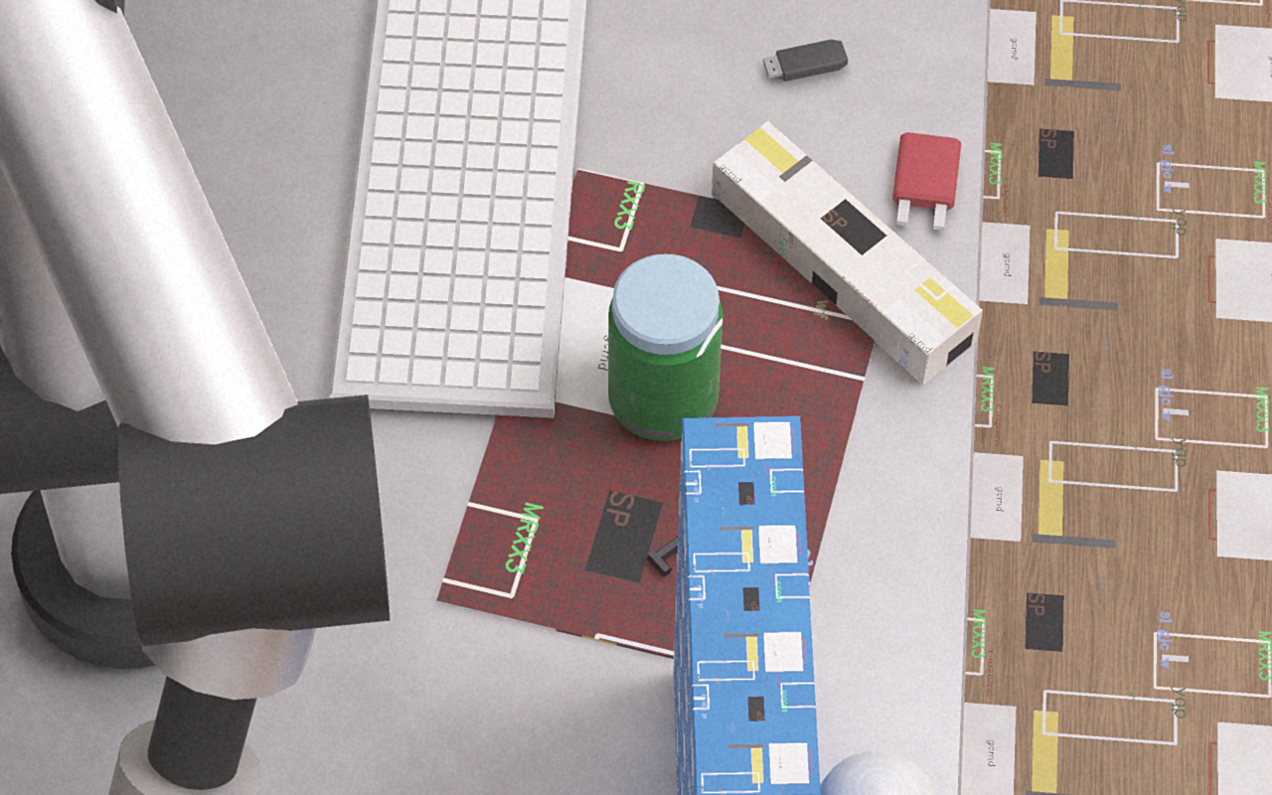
(1) Give me the range from the camera to the jar at x=664, y=346.
Solution: The camera sees the jar at x=664, y=346 at a depth of 189 centimeters.
(2) Distance, the box at x=847, y=252 to the jar at x=664, y=346?
Solution: The box at x=847, y=252 and the jar at x=664, y=346 sit about 17 centimeters from each other.
(3) Now determine: the box at x=847, y=252 or pixel x=69, y=176, which is farther from the camera?
Solution: In terms of distance to the camera, between the box at x=847, y=252 and pixel x=69, y=176 the larger belongs to the box at x=847, y=252.
(4) Let me know the depth of the plug at x=806, y=60.
Solution: The depth at the plug at x=806, y=60 is 211 centimeters.
(5) Is it the hex key at x=662, y=556 or pixel x=101, y=250 that's farther from the camera?
Solution: Looking at the hex key at x=662, y=556 and pixel x=101, y=250, the one further back is the hex key at x=662, y=556.
(6) Depth reading at pixel x=984, y=293?
Solution: Looking through the camera, pixel x=984, y=293 is about 301 centimeters away.
(7) I want to know how far pixel x=232, y=486 is from the camera.
Solution: The camera sees pixel x=232, y=486 at a depth of 145 centimeters.
(8) how far between the hex key at x=662, y=556 and the plug at x=806, y=60
Solution: The hex key at x=662, y=556 and the plug at x=806, y=60 are 36 centimeters apart.
